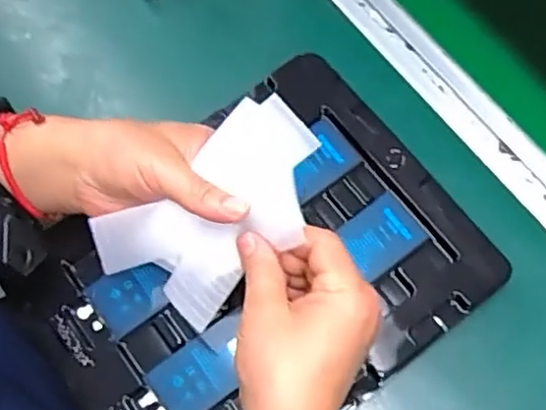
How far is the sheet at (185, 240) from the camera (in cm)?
36.4
